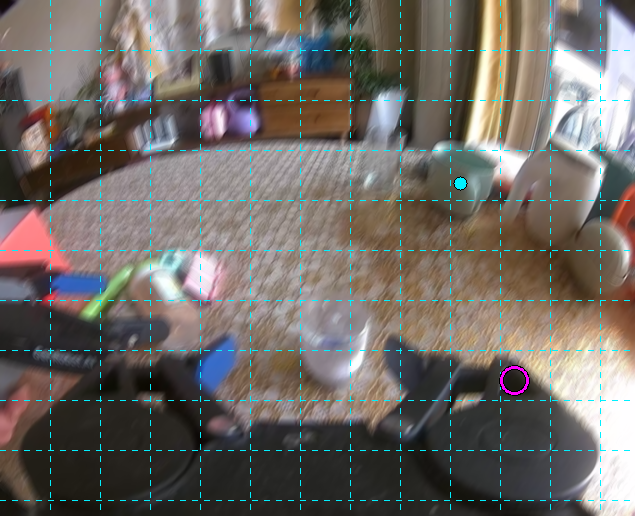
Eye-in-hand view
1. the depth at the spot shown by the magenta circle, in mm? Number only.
72
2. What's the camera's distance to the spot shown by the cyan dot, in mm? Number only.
302
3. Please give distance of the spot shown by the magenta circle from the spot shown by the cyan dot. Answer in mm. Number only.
288
